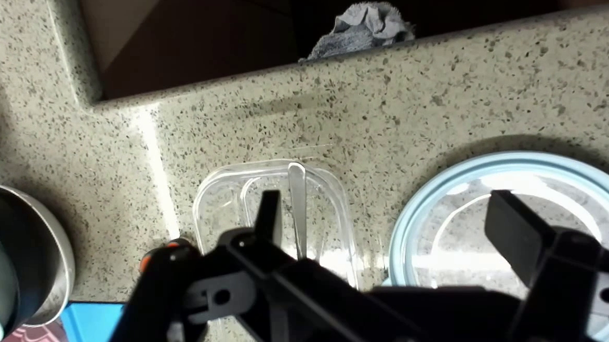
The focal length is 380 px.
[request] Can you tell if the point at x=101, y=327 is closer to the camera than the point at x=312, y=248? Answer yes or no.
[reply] No.
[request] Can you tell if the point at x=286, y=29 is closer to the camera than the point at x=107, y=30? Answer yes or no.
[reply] No.
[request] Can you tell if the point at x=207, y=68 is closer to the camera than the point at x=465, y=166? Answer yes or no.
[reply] No.
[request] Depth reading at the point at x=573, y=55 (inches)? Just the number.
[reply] 9.8
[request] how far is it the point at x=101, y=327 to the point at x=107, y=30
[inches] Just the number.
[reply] 13.9
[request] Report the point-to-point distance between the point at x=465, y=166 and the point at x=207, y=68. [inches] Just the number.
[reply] 19.2
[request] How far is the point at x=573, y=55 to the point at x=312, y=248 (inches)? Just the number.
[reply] 9.8
